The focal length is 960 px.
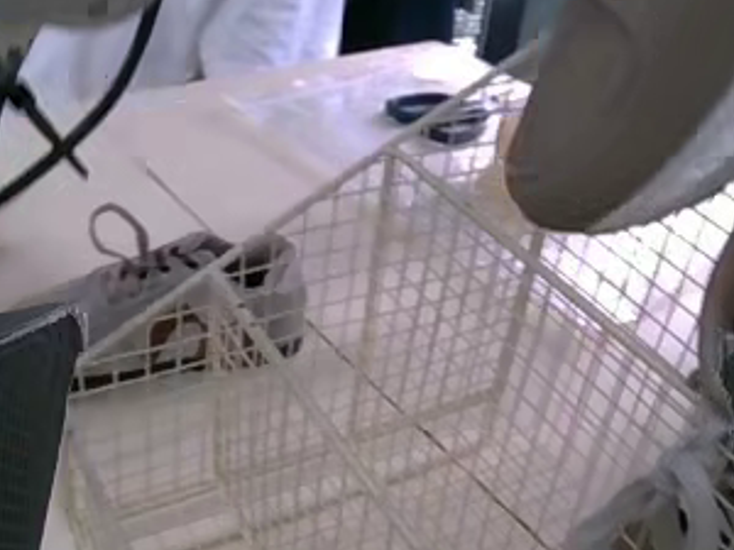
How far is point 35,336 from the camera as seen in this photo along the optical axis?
87 millimetres

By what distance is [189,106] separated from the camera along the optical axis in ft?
2.55

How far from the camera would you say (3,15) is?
0.854ft

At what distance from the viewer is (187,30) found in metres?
0.90

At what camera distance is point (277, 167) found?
2.227 ft

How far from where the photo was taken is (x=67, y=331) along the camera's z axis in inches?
3.85

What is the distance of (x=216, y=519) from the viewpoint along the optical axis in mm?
401

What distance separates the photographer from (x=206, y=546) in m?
0.39

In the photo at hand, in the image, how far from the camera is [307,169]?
0.67 m
